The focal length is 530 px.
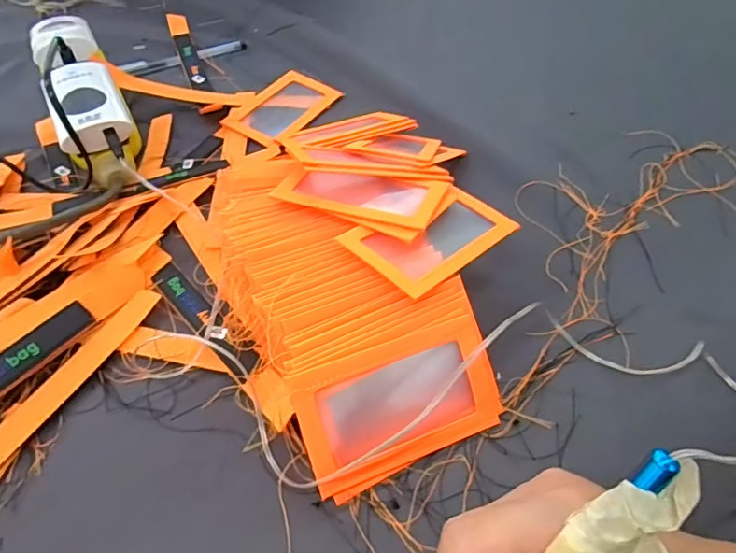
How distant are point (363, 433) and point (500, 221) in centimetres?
15.9

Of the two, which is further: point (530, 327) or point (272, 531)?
point (530, 327)

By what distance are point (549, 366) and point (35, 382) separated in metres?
0.311

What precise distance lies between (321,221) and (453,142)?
0.188 m

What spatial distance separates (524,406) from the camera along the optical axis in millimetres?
304

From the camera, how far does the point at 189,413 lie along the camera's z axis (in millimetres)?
309

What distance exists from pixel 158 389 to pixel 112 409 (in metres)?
0.027

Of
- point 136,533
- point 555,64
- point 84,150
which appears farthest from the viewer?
point 555,64

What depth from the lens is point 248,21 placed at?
61.5 centimetres

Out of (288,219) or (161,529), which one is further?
(288,219)

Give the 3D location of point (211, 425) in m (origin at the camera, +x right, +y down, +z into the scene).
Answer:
(-0.089, 0.085, 0.304)

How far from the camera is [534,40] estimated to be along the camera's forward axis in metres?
0.567

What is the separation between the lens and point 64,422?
307mm

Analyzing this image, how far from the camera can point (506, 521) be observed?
0.194m

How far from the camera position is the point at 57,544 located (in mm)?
263

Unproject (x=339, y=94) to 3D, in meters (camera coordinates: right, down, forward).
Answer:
(-0.028, -0.176, 0.518)

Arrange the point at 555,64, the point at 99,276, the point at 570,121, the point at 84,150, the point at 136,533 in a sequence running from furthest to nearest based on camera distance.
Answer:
1. the point at 555,64
2. the point at 570,121
3. the point at 84,150
4. the point at 99,276
5. the point at 136,533

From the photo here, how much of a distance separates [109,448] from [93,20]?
0.556 m

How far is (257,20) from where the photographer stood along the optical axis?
615mm

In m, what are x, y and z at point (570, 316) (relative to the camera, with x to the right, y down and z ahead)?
(0.130, 0.025, 0.342)

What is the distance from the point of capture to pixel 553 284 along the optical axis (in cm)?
36.3

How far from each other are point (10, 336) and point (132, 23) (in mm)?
460
